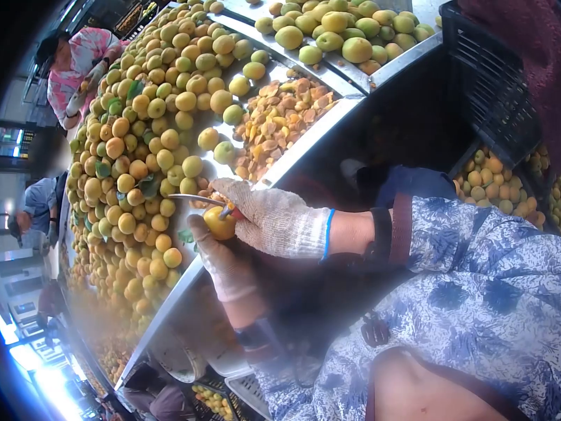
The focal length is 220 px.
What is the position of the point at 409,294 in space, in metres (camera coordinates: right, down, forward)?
(0.156, 0.103, 0.216)

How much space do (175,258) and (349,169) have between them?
0.570m

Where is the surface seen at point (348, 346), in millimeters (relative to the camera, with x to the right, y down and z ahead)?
(81, 172, 223)

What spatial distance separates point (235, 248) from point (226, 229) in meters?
0.045

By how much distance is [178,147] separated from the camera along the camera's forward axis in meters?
0.428

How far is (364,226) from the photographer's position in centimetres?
22.1

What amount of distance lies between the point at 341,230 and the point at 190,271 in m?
0.327

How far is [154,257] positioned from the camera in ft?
1.506

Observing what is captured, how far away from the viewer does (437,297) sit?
174 mm

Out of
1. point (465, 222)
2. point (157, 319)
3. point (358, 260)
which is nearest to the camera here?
point (465, 222)

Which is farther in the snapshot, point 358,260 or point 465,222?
point 358,260

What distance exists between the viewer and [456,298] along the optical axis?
15.2 centimetres

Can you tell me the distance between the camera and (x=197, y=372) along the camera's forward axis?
0.588 metres

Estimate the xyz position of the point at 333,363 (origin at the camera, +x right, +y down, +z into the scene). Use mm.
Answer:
(61, 196, 219)

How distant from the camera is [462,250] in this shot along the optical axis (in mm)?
174

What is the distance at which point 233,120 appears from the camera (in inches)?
15.59

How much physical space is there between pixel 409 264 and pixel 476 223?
0.312 feet

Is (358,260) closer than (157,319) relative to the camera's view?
Yes

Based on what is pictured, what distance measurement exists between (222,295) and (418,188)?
1.001 feet

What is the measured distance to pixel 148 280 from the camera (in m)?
0.425

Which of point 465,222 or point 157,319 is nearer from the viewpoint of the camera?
point 465,222

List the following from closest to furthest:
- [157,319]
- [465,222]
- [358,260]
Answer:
[465,222] < [358,260] < [157,319]

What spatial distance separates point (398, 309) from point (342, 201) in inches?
17.87
